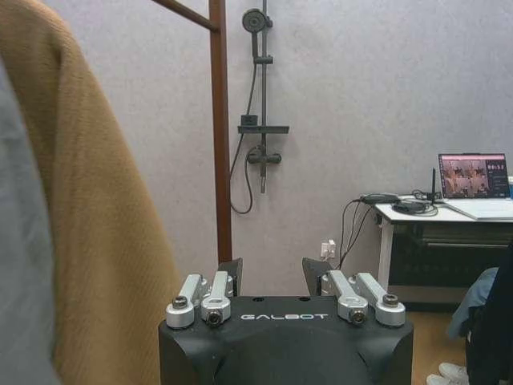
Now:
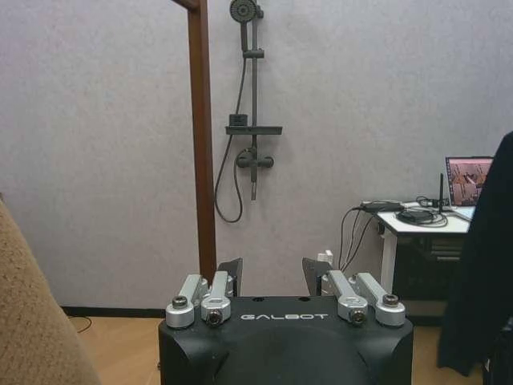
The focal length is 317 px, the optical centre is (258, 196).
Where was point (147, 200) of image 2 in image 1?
[165, 193]
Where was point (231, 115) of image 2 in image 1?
[242, 116]
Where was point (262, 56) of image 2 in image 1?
[271, 62]
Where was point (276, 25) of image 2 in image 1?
[283, 33]
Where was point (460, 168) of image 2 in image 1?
[452, 163]
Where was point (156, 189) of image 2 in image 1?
[174, 183]
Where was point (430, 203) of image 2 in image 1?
[425, 196]
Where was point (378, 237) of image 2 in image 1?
[376, 227]
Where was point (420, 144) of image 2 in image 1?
[416, 142]
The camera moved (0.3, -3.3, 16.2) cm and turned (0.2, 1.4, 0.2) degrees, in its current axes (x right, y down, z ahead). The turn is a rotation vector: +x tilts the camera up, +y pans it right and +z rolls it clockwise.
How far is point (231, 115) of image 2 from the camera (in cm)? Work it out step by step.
In image 1: (242, 116)
Lens distortion: small
Corrected for the turn = (242, 116) rotated by (-0.2, -1.4, -0.2) degrees = (234, 117)
Parallax in x = 234 - 231 = 3 px, too small to triangulate
Depth by eye ≈ 155.0 cm
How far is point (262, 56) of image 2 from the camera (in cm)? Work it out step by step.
In image 1: (271, 62)
Lens distortion: small
Corrected for the turn = (271, 62) rotated by (-0.2, -1.4, -0.2) degrees = (263, 63)
Parallax in y = 63 - 56 = 7 px, too small to triangulate
Depth by eye ≈ 154.3 cm
